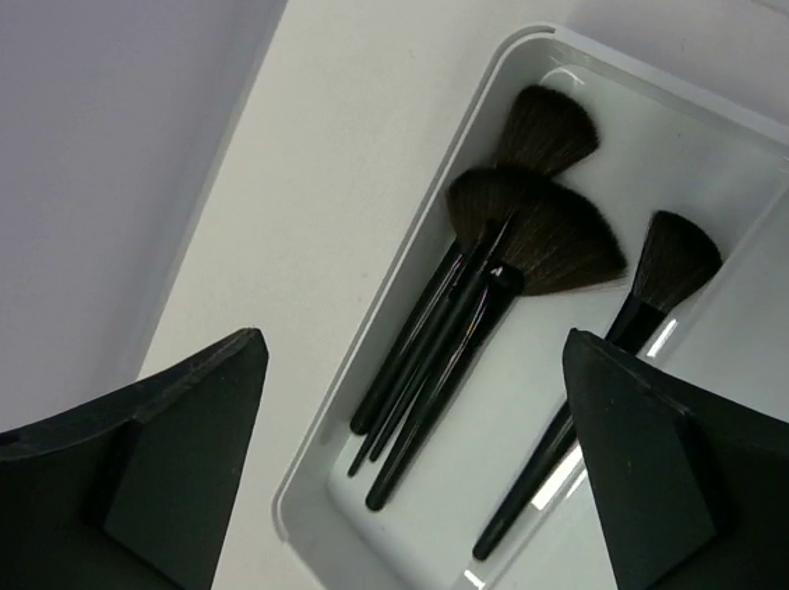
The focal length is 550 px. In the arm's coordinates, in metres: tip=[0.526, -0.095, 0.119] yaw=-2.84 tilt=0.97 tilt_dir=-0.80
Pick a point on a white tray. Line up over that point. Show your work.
White tray: at (687, 152)
Going straight down, the gripper lands at: (545, 308)
Offset right in the picture ≈ 0.054 m
Offset up in the picture ≈ 0.061 m
Picture right, in the arm's axes = (cos(yaw), sin(yaw)) = (cos(-2.84), sin(-2.84)) = (-0.955, -0.297)
Picture up, in the arm's axes = (-sin(yaw), cos(yaw)) = (0.297, -0.955)
Move = offset right × picture right + offset up × picture up = 0.054 × (-0.955, -0.297) + 0.061 × (0.297, -0.955) = (-0.033, -0.074) m
Target = tip + move = (0.526, -0.095) + (-0.033, -0.074) = (0.493, -0.169) m
Length of the move = √((-0.033)² + (-0.074)²) = 0.081 m
Lined up before moving (within 0.02 m)? 0.081 ≥ 0.02, so no
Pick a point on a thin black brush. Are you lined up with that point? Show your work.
Thin black brush: at (677, 260)
Going straight down, the gripper lands at: (545, 308)
Offset right in the picture ≈ 0.053 m
Offset up in the picture ≈ 0.021 m
Picture right, in the arm's axes = (cos(yaw), sin(yaw)) = (cos(-2.84), sin(-2.84)) = (-0.955, -0.297)
Picture up, in the arm's axes = (-sin(yaw), cos(yaw)) = (0.297, -0.955)
Move = offset right × picture right + offset up × picture up = 0.053 × (-0.955, -0.297) + 0.021 × (0.297, -0.955) = (-0.044, -0.036) m
Target = tip + move = (0.526, -0.095) + (-0.044, -0.036) = (0.482, -0.131) m
Length of the move = √((-0.044)² + (-0.036)²) = 0.057 m
Lined up (within 0.02 m)? 0.057 ≥ 0.02, so no
